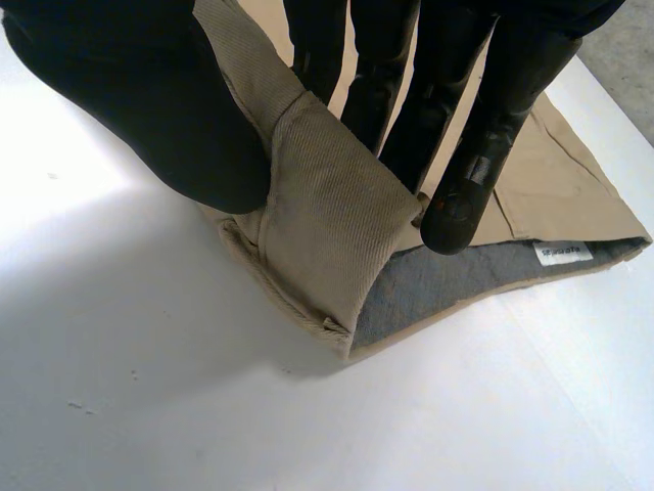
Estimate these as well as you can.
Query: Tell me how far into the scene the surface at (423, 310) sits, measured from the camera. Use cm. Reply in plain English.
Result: The depth is 19.7 cm.
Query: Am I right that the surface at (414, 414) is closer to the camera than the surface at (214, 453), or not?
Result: no
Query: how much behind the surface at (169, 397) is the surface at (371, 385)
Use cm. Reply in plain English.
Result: That's about 3.7 cm.
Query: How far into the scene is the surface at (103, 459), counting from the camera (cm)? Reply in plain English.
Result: About 11.4 cm.
